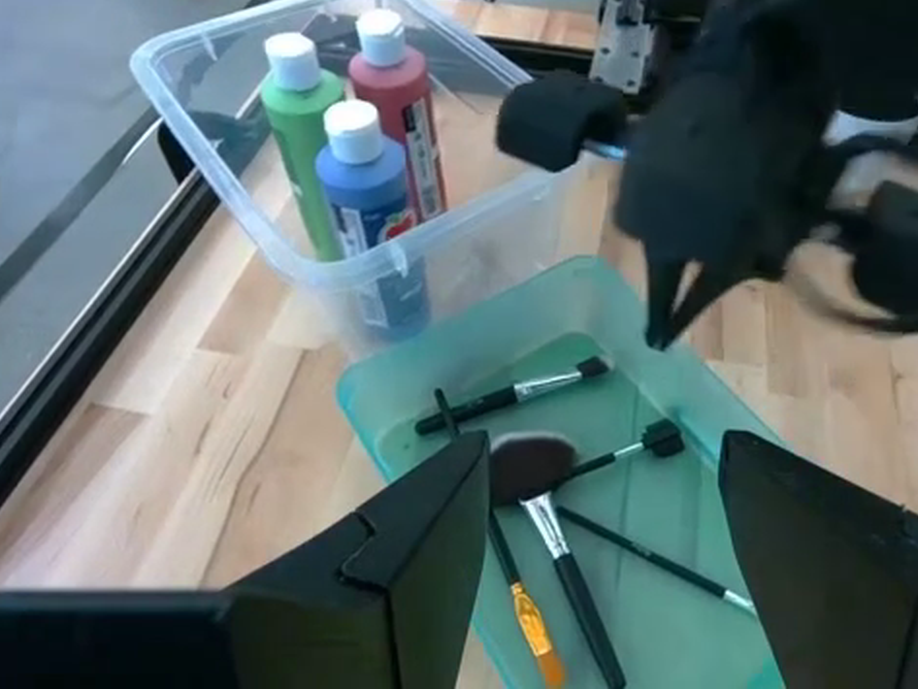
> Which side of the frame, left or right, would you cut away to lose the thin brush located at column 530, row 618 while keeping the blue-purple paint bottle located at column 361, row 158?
right
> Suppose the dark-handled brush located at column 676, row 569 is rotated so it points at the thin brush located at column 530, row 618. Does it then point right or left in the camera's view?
left
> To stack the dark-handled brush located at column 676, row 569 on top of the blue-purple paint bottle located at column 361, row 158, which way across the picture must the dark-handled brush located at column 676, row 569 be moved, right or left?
left
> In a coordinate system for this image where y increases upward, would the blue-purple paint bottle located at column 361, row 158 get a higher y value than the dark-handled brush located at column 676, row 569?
yes
